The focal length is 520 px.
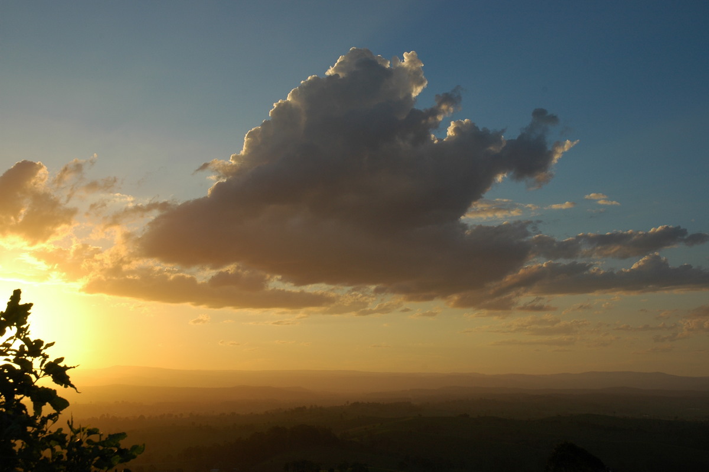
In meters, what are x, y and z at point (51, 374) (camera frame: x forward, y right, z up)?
(7.83, -4.58, -2.09)

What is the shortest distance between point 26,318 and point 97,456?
255 centimetres

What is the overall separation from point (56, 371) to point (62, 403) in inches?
23.5

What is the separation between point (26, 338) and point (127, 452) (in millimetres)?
2468

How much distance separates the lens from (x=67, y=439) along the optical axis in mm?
8641

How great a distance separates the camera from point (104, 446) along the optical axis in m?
8.50

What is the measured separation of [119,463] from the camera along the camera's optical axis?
843 cm

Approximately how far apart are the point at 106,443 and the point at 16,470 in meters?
1.28

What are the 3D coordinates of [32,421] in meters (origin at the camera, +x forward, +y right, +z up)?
(8.02, -5.00, -2.87)

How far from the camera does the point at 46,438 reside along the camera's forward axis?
8.32 metres

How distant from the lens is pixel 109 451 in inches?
336

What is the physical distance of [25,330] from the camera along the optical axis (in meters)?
8.06

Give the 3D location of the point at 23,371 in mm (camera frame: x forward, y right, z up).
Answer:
(7871, -5036, -2053)

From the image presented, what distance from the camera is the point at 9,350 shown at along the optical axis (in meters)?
8.00

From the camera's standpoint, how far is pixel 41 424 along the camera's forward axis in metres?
8.18

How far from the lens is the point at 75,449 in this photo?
850 centimetres
